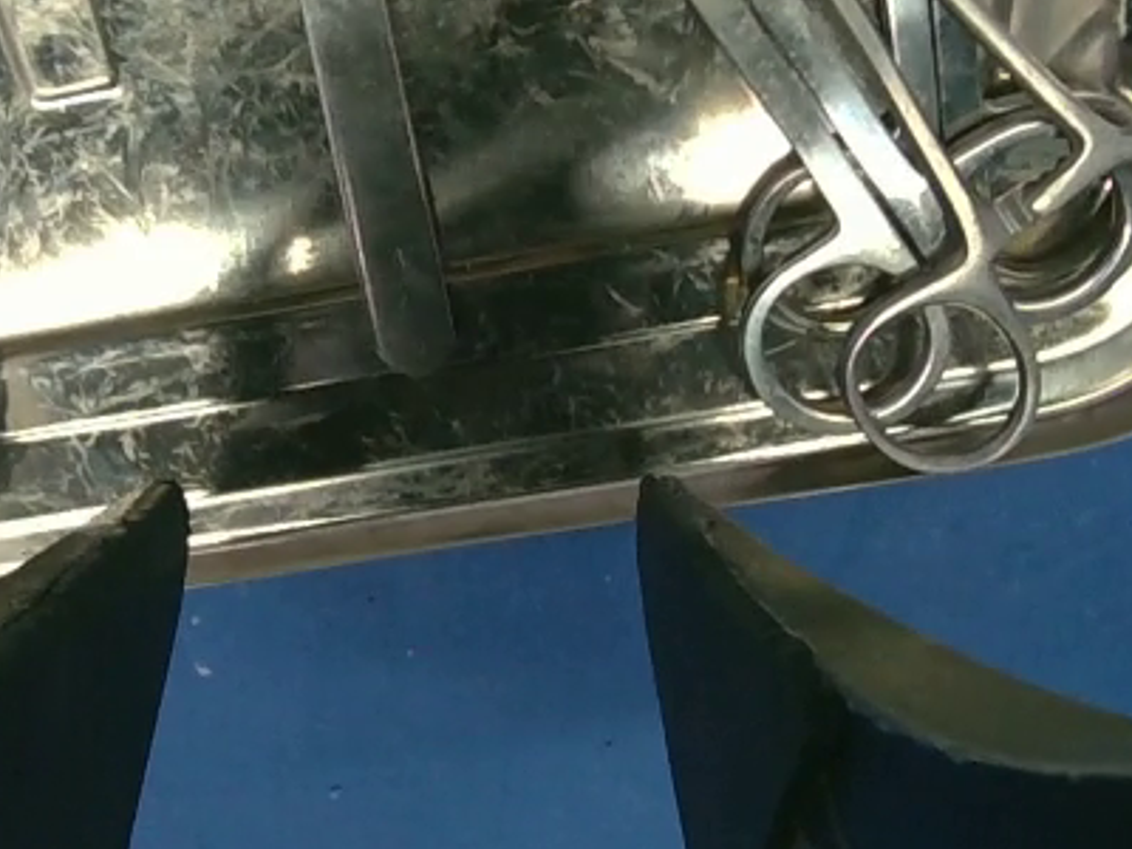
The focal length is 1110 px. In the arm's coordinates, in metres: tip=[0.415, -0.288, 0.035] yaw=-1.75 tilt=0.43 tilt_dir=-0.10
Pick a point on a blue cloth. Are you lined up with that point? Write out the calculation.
Blue cloth: pixel (408, 785)
Going straight down, the gripper lands at: (418, 456)
Offset right in the picture ≈ -0.003 m
Offset up in the picture ≈ -0.064 m
Picture right, in the arm's axes = (cos(yaw), sin(yaw)) = (cos(-1.75), sin(-1.75)) = (-0.178, -0.984)
Picture up, in the arm's axes = (-sin(yaw), cos(yaw)) = (0.984, -0.178)
Move = offset right × picture right + offset up × picture up = -0.003 × (-0.178, -0.984) + (-0.064) × (0.984, -0.178) = (-0.062, 0.014) m
New position = tip + move = (0.415, -0.288) + (-0.062, 0.014) = (0.353, -0.274) m
Length of the move = √((-0.062)² + 0.014²) = 0.064 m
Lined up (within 0.02 m)? 0.064 ≥ 0.02, so no
